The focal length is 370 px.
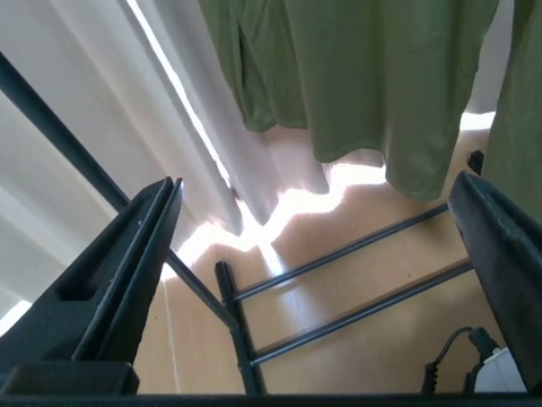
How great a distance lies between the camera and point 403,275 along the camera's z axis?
2.674 ft

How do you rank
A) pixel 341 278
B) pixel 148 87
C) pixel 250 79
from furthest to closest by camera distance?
pixel 341 278 > pixel 148 87 > pixel 250 79

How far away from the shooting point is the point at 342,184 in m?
1.00

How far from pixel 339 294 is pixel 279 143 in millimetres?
367

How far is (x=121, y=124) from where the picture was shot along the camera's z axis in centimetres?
68.2

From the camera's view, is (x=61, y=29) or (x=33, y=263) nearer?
(x=61, y=29)

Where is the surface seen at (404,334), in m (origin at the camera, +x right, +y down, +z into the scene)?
(0.277, 0.270, 0.743)

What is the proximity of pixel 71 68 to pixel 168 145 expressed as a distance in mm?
204

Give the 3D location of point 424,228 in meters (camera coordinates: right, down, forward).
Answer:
(0.370, 0.061, 0.868)

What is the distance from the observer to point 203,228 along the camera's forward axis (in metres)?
0.94

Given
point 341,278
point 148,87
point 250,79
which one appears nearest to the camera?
point 250,79

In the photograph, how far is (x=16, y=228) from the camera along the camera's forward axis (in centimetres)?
78.3

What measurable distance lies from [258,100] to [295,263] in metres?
0.51

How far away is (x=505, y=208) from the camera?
14.7 centimetres

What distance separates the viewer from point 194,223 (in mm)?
919

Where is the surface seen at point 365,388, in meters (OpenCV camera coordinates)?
(0.185, 0.362, 0.705)

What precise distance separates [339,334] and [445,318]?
0.734 feet

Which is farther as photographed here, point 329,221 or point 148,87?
point 329,221

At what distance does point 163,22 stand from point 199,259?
0.60 meters

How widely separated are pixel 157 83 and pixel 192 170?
0.21 meters

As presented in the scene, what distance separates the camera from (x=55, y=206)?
0.76m

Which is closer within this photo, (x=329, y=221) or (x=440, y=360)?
(x=440, y=360)

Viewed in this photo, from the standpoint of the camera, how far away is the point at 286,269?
904 mm
